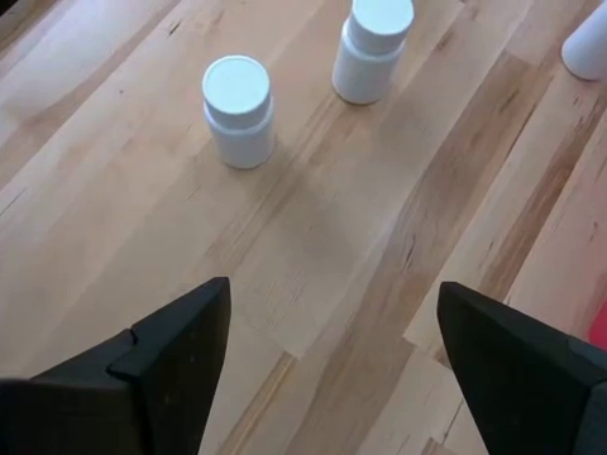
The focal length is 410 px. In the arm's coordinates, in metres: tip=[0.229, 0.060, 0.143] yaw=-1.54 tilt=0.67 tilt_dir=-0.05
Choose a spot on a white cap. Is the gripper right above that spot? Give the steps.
White cap: at (381, 20)
Where the gripper would land: (307, 338)
Offset right in the image ~ 0.038 m
Offset up in the image ~ 0.168 m
Image right, in the arm's axes = (cos(yaw), sin(yaw)) = (cos(-1.54), sin(-1.54)) = (0.031, -1.000)
Image up, in the arm's axes = (-sin(yaw), cos(yaw)) = (1.000, 0.031)
Move = offset right * image right + offset up * image up = 0.038 * (0.031, -1.000) + 0.168 * (1.000, 0.031) = (0.169, -0.033) m
New position = tip + move = (0.229, 0.060) + (0.169, -0.033) = (0.398, 0.027) m
Distance to move = sqrt(0.169**2 + (-0.033)**2) = 0.172 m
Lined up (within 0.02 m)? 0.172 >= 0.02, so no
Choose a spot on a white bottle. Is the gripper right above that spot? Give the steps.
White bottle: at (378, 54)
Where the gripper would land: (307, 338)
Offset right in the image ~ 0.040 m
Offset up in the image ~ 0.160 m
Image right, in the arm's axes = (cos(yaw), sin(yaw)) = (cos(-1.54), sin(-1.54)) = (0.031, -1.000)
Image up, in the arm's axes = (-sin(yaw), cos(yaw)) = (1.000, 0.031)
Move = offset right * image right + offset up * image up = 0.040 * (0.031, -1.000) + 0.160 * (1.000, 0.031) = (0.161, -0.035) m
New position = tip + move = (0.229, 0.060) + (0.161, -0.035) = (0.390, 0.025) m
Distance to move = sqrt(0.161**2 + (-0.035)**2) = 0.165 m
Lined up (within 0.02 m)? 0.165 >= 0.02, so no
